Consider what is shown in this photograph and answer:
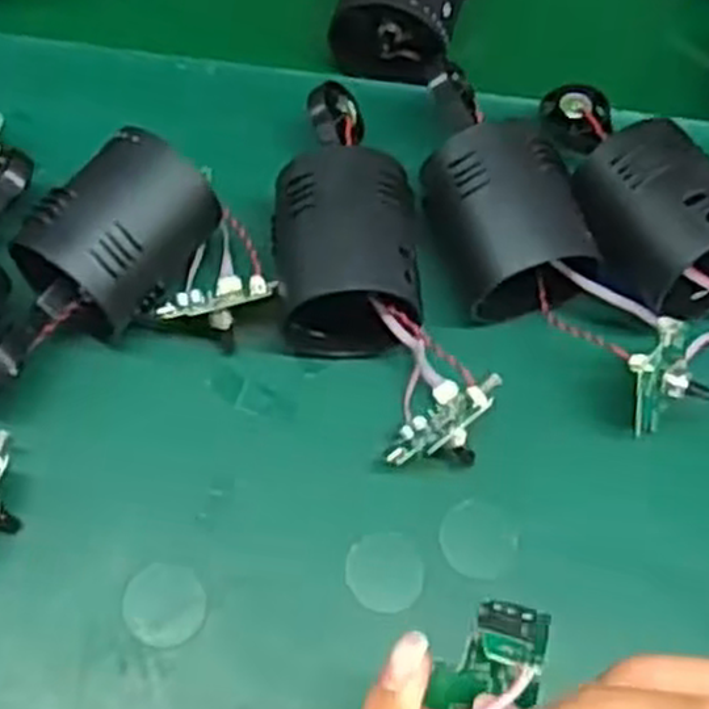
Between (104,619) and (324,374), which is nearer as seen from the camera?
(104,619)

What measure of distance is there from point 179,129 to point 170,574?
8.41 inches

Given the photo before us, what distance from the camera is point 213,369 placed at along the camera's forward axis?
0.405 metres

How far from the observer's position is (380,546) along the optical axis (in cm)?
38.5

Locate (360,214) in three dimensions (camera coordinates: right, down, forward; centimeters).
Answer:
(0.2, -5.3, 38.1)

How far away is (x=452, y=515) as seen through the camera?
39.4 centimetres

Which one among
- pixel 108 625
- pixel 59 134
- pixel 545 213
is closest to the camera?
pixel 108 625

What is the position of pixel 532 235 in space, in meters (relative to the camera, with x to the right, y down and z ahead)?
(0.068, -0.046, 0.394)

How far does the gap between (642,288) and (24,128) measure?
278 mm

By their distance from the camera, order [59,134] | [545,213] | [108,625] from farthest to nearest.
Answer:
1. [59,134]
2. [545,213]
3. [108,625]

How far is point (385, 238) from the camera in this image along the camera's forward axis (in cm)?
38.0

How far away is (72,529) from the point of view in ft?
1.230

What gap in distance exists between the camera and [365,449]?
40.0 centimetres

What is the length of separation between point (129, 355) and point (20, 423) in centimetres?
5.0

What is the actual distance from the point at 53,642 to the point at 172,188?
17.2 centimetres

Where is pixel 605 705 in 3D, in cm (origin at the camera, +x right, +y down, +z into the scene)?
(5.5, 7.8, 23.3)

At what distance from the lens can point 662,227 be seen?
394mm

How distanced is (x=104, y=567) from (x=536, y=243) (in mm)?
203

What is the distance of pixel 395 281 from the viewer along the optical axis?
14.89 inches

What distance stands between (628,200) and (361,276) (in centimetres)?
11.2

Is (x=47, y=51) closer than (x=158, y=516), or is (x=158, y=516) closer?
(x=158, y=516)

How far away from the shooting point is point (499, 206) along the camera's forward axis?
0.395 metres

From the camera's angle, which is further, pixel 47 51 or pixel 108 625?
pixel 47 51
